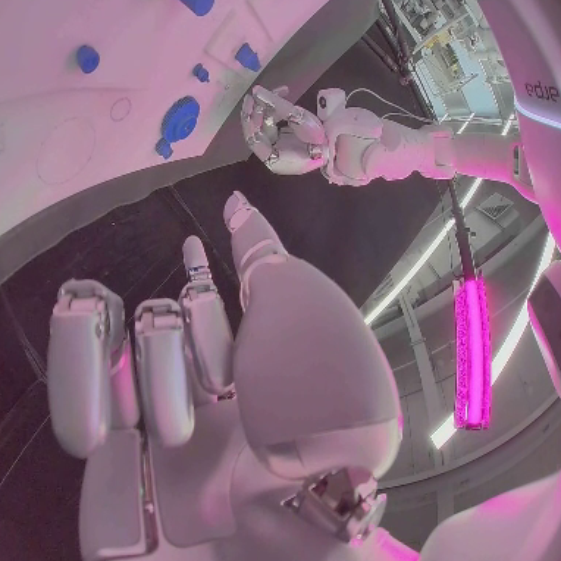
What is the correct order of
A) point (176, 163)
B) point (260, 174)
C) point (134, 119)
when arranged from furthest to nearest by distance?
point (260, 174)
point (176, 163)
point (134, 119)

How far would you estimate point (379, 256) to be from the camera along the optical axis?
1075mm

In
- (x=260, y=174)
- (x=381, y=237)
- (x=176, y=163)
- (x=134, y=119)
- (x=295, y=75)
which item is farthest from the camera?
(x=381, y=237)

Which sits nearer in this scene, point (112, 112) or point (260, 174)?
point (112, 112)

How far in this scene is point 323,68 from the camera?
20.40 inches

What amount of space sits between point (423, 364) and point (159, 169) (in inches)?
103.01

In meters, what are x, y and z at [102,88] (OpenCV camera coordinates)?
(-0.145, -0.134, 0.093)

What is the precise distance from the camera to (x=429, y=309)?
7.519 ft

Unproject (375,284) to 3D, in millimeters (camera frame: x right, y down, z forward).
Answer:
(563, 17, 1126)

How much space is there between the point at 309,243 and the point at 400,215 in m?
0.561

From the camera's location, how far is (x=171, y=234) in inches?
32.84

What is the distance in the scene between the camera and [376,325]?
2808mm

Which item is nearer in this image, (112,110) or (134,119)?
(112,110)

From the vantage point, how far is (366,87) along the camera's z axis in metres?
0.576

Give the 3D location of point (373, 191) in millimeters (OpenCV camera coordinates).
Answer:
(484, -357, 935)

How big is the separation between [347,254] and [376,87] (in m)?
0.651

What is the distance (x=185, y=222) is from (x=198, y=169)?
0.465 m

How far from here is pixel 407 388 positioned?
6.571ft

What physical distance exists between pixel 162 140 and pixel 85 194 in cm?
12.3

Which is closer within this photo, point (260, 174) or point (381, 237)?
point (260, 174)

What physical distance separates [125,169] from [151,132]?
56 mm

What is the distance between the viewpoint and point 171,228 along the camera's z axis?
0.832 m

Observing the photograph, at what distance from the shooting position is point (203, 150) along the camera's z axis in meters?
0.394
